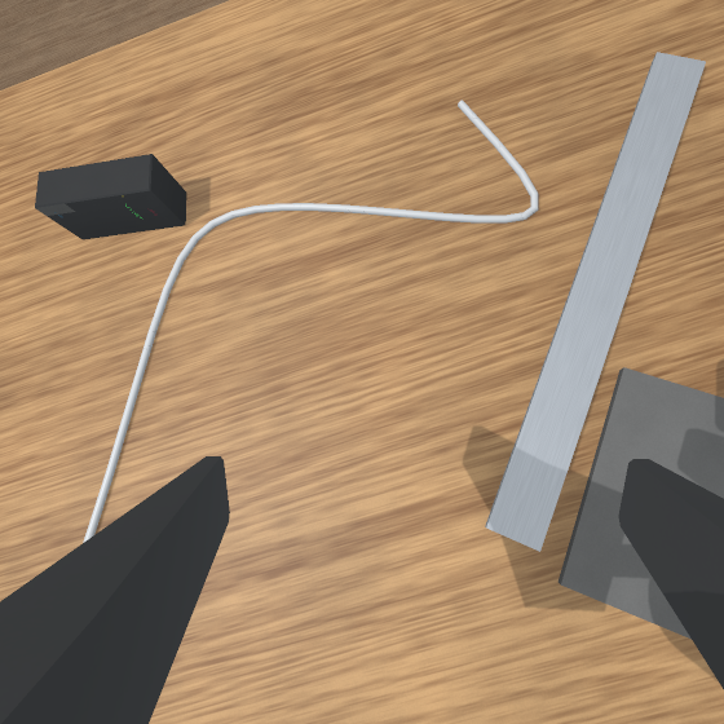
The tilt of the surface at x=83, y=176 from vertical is 90 deg.
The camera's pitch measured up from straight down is 16 deg.
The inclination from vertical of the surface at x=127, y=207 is 0 deg.
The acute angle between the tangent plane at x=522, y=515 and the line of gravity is 90 deg.
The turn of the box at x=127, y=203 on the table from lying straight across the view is 3 deg.
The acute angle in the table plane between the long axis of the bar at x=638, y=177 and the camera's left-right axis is 67 deg.
